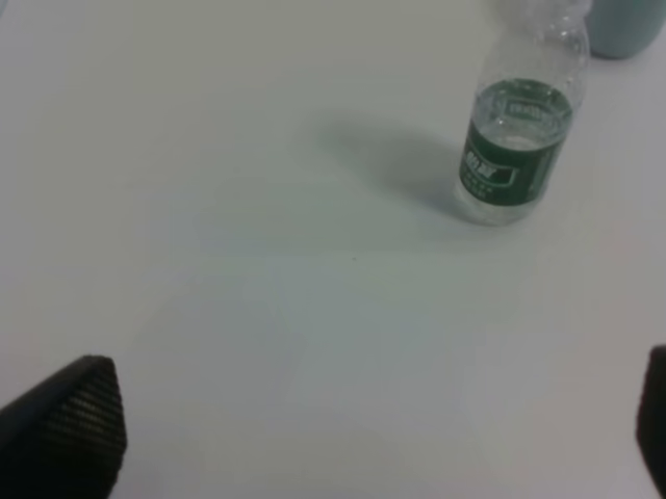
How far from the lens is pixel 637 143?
18.03 inches

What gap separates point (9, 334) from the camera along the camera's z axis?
0.360 meters

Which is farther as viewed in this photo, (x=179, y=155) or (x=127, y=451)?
(x=179, y=155)

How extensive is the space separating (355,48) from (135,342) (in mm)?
304

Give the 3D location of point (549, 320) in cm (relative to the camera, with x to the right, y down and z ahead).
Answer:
(12.3, 3.9, 37.0)

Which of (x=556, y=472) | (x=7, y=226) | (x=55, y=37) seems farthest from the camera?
(x=55, y=37)

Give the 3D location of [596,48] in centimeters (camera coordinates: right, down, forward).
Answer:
(20.2, -16.1, 50.0)

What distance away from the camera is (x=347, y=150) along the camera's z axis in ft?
1.483

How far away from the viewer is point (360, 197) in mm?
426

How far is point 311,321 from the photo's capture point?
1.207ft

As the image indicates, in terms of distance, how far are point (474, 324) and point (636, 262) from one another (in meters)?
0.115

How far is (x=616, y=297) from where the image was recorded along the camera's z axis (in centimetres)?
37.9

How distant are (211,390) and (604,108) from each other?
354mm

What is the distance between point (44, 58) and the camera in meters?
0.516

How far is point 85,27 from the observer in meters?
0.543

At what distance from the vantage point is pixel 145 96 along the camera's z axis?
1.599 ft

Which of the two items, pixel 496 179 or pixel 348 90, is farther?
pixel 348 90

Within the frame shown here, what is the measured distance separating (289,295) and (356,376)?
6.6 centimetres

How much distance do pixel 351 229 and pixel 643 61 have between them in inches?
11.79

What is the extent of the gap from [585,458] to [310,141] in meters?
0.271

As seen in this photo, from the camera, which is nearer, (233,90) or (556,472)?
(556,472)

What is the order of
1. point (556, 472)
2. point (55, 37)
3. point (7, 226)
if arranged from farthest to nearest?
point (55, 37) > point (7, 226) > point (556, 472)

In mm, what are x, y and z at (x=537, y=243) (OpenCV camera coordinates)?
(126, -6, 403)
